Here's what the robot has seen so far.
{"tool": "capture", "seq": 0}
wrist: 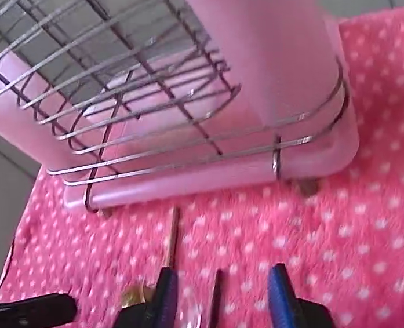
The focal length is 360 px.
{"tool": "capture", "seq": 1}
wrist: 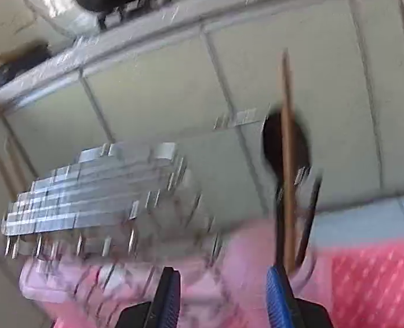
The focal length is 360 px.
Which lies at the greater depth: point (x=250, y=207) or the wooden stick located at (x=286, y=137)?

point (x=250, y=207)

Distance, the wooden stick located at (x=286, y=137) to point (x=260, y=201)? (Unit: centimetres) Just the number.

99.1

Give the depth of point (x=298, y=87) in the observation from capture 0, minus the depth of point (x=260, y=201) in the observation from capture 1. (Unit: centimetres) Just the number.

-99.5

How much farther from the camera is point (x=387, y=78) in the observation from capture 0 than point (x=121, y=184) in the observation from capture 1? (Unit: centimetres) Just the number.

3.3

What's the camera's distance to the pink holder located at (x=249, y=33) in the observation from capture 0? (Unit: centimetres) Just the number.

15.5

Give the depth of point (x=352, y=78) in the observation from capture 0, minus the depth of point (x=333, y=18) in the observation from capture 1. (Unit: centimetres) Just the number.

-56.3

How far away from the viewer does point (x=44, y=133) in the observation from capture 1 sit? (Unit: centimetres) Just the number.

115.7

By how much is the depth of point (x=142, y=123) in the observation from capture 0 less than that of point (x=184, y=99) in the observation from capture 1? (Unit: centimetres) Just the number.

70.4

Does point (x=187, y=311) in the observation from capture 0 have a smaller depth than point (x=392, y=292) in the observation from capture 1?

yes

